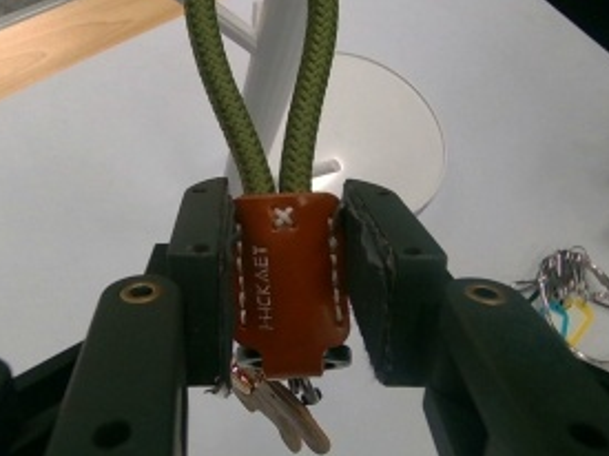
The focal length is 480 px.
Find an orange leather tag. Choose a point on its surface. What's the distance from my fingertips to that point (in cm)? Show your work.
Where the fingertips would meet: at (278, 207), depth ≈ 10.8 cm
Orange leather tag: at (291, 293), depth ≈ 9.7 cm
Ahead = object depth − fingertip depth = 9.7 − 10.8 = -1.1 cm
Right of the fingertips ≈ 0.2 cm
Down from the fingertips ≈ 1.8 cm
Distance = √(ahead² + right² + down²) = √((-1.1)² + 0.2² + 1.8²) = 2.1 cm
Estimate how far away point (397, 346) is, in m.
0.080
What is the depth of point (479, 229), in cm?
39.2
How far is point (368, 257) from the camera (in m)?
0.085
